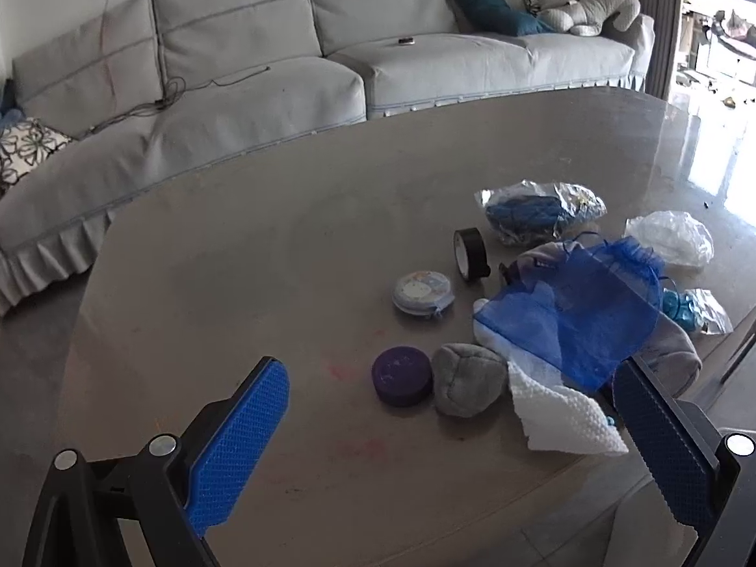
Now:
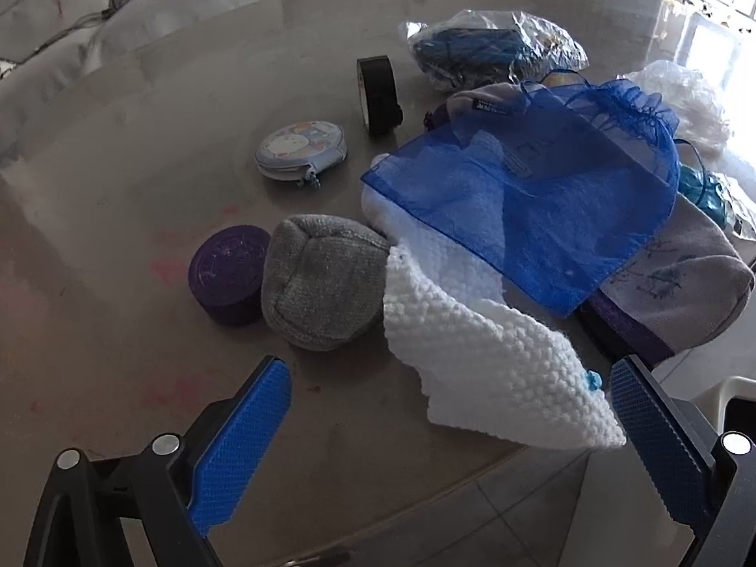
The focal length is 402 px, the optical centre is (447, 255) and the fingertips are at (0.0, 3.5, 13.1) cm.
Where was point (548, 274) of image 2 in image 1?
[585, 371]
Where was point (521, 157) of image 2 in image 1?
[565, 295]
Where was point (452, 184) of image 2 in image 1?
[528, 321]
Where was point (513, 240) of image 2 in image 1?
[565, 354]
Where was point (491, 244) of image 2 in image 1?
[554, 357]
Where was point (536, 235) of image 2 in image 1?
[578, 350]
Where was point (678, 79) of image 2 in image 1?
[668, 223]
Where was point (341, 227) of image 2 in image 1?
[478, 351]
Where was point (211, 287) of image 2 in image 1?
[392, 385]
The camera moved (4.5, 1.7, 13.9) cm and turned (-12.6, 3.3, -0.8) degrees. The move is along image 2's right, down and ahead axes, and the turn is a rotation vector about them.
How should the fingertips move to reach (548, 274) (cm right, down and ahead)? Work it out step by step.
Match in image 1: (585, 371)
Lens distortion: small
Corrected for the turn = (585, 371) rotated by (12.6, -3.3, 0.8) degrees = (554, 280)
Shift in x = 554 - 548 = 6 px, too small to triangulate
Depth by eye ≈ 16.5 cm
Right of the camera = (x - centre x) × depth / focal length = (548 - 447) × 16.5 / 402 = 4.1 cm
Down from the camera = (y - centre y) × depth / focal length = (274 - 255) × 16.5 / 402 = 0.8 cm
Offset = (right, down, depth) - fingertips = (4.1, 0.8, 16.5) - (0.0, 3.5, 13.1) = (4.1, -2.7, 3.4) cm
Would closing now pinch that exact spot? no
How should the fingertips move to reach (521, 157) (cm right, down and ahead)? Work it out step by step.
Match in image 1: (565, 295)
Lens distortion: too large to triangulate
Depth by eye ≈ 22.1 cm
Right of the camera ≈ 4.2 cm
Down from the camera ≈ -5.6 cm
Offset = (right, down, depth) - fingertips = (4.2, -5.6, 22.1) - (0.0, 3.5, 13.1) = (4.2, -9.1, 9.0) cm
Would closing now pinch that exact spot? no
